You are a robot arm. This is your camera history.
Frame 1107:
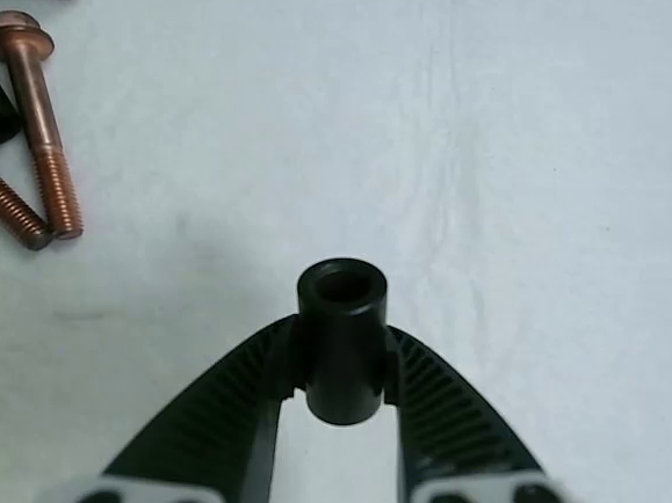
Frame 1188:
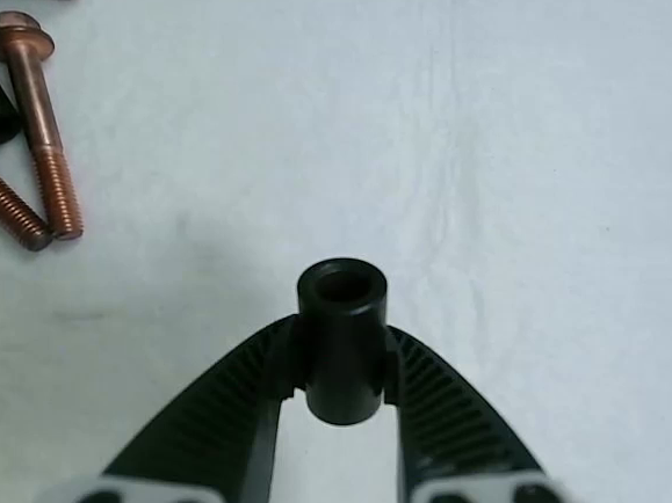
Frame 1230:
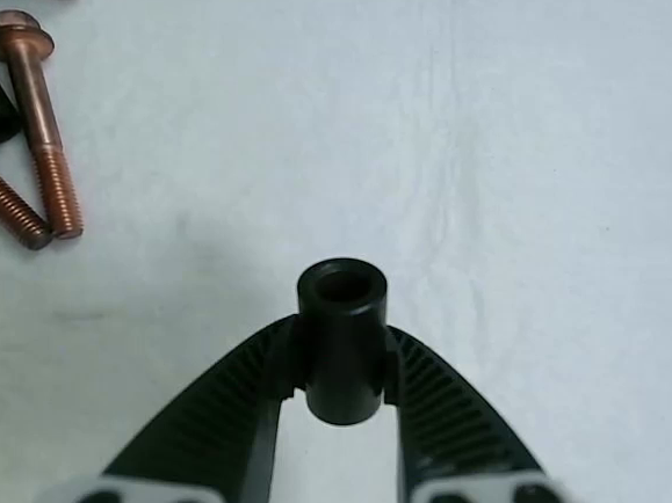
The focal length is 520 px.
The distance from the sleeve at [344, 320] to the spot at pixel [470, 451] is 4 centimeters.
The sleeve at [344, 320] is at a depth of 11 centimeters.
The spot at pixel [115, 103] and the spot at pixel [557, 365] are 18 centimeters apart.
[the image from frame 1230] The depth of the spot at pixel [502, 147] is 19 centimeters.
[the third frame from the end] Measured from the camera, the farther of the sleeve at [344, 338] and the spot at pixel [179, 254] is the spot at pixel [179, 254].
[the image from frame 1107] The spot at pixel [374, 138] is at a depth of 19 centimeters.
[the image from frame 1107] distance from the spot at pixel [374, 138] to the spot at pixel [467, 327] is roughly 7 centimeters
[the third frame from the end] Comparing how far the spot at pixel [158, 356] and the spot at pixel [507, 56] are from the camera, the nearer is the spot at pixel [158, 356].
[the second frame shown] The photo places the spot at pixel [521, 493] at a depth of 7 centimeters.
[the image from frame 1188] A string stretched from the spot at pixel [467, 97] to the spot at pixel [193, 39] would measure 10 centimeters.
